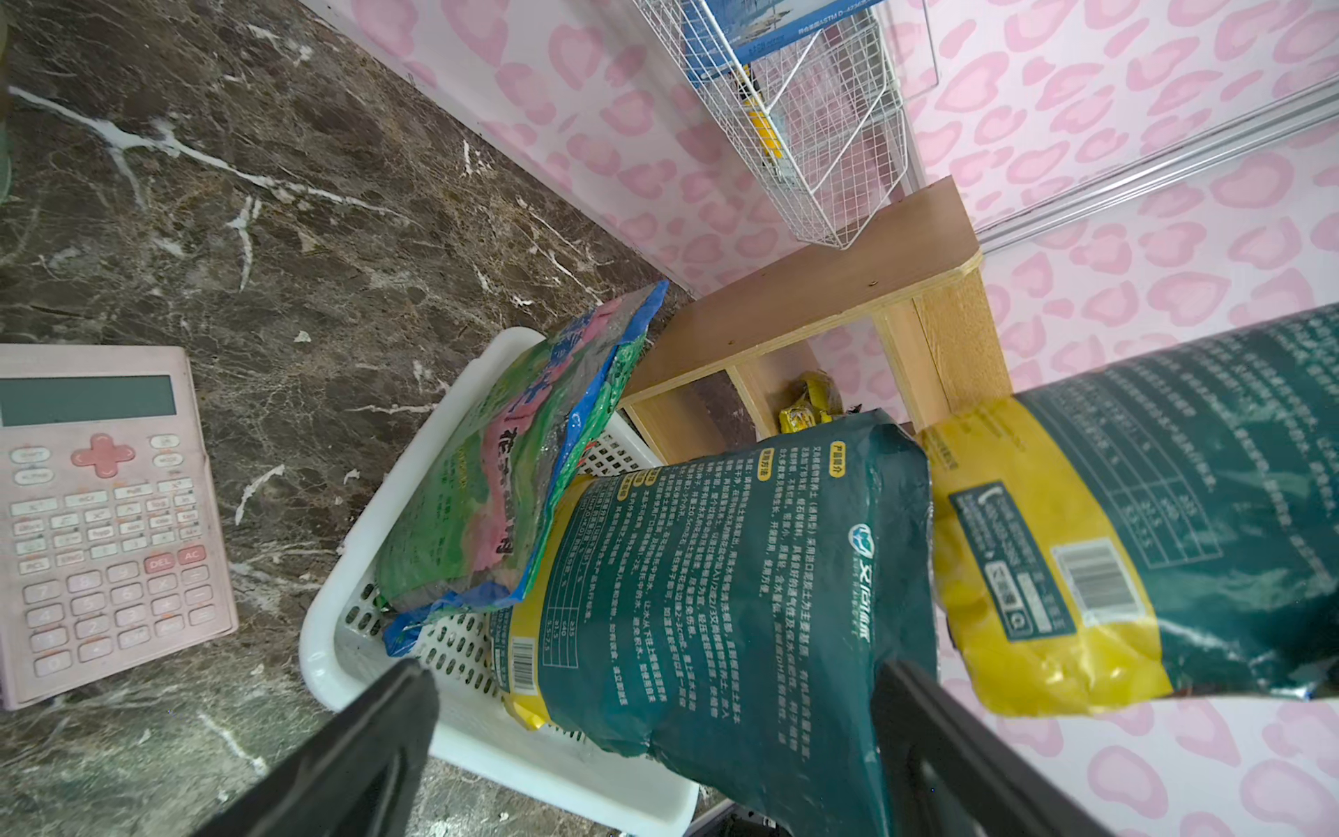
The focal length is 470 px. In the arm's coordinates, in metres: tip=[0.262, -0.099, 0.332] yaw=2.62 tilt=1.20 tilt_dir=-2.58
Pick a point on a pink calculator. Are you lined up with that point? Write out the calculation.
Pink calculator: at (114, 568)
Going straight down, the gripper lands at: (240, 688)
Error right in the picture ≈ -0.074 m
Error up in the picture ≈ 0.050 m
Picture right, in the arm's axes = (cos(yaw), sin(yaw)) = (cos(2.62), sin(2.62)) = (-0.867, 0.498)
Picture up, in the arm's axes = (-sin(yaw), cos(yaw)) = (-0.498, -0.867)
Move = error right × picture right + error up × picture up = -0.074 × (-0.867, 0.498) + 0.050 × (-0.498, -0.867) = (0.039, -0.080) m
Goal = tip + move = (0.262, -0.099) + (0.039, -0.080) = (0.301, -0.179) m
Length of the move = √(0.039² + (-0.080)²) = 0.089 m
Lined up (within 0.02 m)? 0.089 ≥ 0.02, so no
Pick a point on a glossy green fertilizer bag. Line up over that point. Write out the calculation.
Glossy green fertilizer bag: at (704, 629)
Going straight down, the gripper lands at: (240, 688)
Error right in the picture ≈ 0.132 m
Error up in the picture ≈ 0.024 m
Picture right, in the arm's axes = (cos(yaw), sin(yaw)) = (cos(2.62), sin(2.62)) = (-0.867, 0.498)
Picture up, in the arm's axes = (-sin(yaw), cos(yaw)) = (-0.498, -0.867)
Move = error right × picture right + error up × picture up = 0.132 × (-0.867, 0.498) + 0.024 × (-0.498, -0.867) = (-0.126, 0.045) m
Goal = tip + move = (0.262, -0.099) + (-0.126, 0.045) = (0.136, -0.054) m
Length of the move = √((-0.126)² + 0.045²) = 0.134 m
Lined up before the move (within 0.02 m)? 0.134 ≥ 0.02, so no
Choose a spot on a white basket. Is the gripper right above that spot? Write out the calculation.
White basket: at (630, 794)
Going straight down, the gripper lands at: (240, 688)
Error right in the picture ≈ 0.242 m
Error up in the picture ≈ -0.066 m
Picture right, in the arm's axes = (cos(yaw), sin(yaw)) = (cos(2.62), sin(2.62)) = (-0.867, 0.498)
Picture up, in the arm's axes = (-sin(yaw), cos(yaw)) = (-0.498, -0.867)
Move = error right × picture right + error up × picture up = 0.242 × (-0.867, 0.498) + (-0.066) × (-0.498, -0.867) = (-0.177, 0.178) m
Goal = tip + move = (0.262, -0.099) + (-0.177, 0.178) = (0.085, 0.079) m
Length of the move = √((-0.177)² + 0.178²) = 0.251 m
Lined up (within 0.02 m)? 0.251 ≥ 0.02, so no
